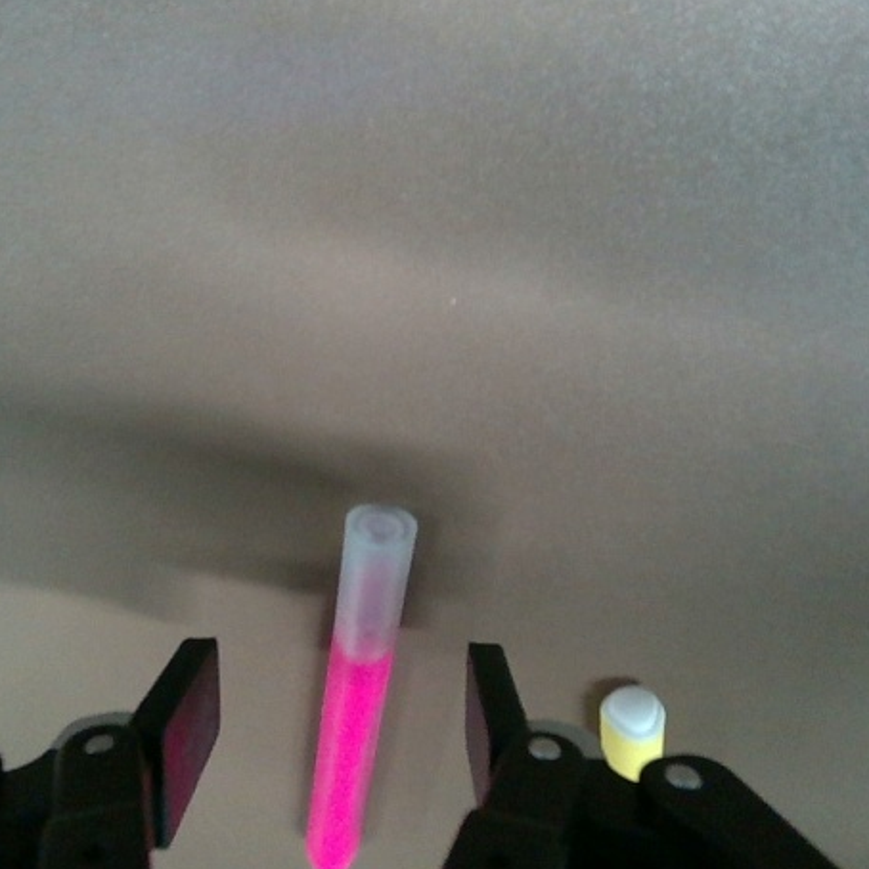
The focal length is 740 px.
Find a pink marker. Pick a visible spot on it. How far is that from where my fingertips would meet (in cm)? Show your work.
Where the fingertips would meet: at (339, 709), depth ≈ 16.4 cm
Pink marker: at (378, 540), depth ≈ 16.0 cm
Ahead = object depth - fingertip depth = 16.0 - 16.4 = -0.4 cm
Right of the fingertips ≈ 0.9 cm
Down from the fingertips ≈ -3.8 cm
Distance = √(ahead² + right² + down²) = √((-0.4)² + 0.9² + (-3.8)²) = 3.9 cm
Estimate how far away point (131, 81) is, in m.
0.123
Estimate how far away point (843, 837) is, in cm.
22.0
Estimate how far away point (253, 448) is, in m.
0.159
